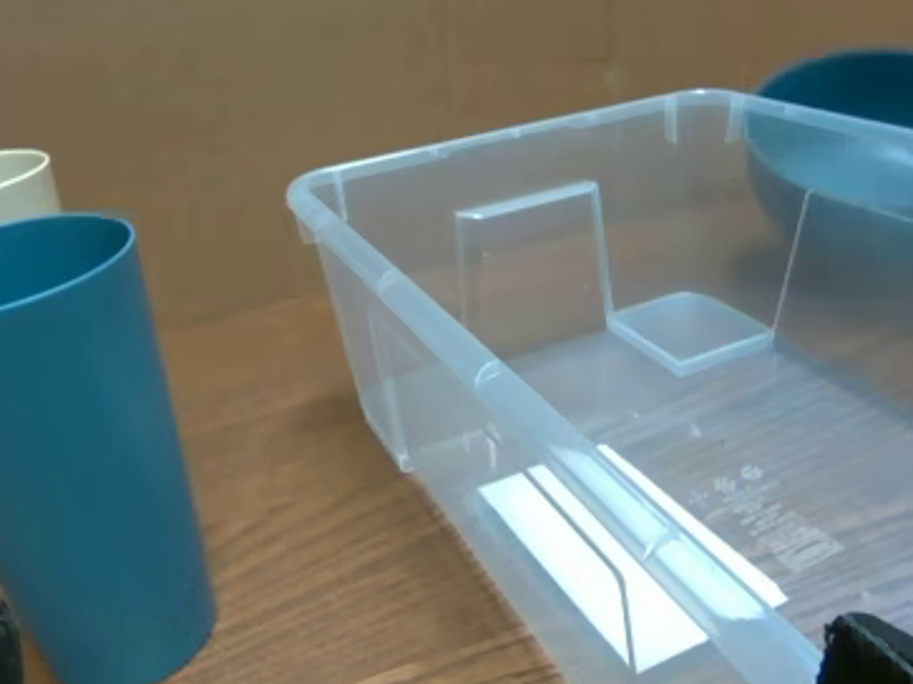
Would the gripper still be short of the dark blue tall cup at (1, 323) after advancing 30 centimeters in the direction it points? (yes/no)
No.

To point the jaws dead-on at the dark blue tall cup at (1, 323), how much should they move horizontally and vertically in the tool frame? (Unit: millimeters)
119 millimeters left; 21 millimeters down.

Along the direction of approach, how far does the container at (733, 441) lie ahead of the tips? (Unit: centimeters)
27.3 centimeters.

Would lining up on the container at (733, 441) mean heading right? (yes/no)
Yes.

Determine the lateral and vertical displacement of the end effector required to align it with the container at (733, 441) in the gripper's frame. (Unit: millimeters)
152 millimeters right; 145 millimeters down.

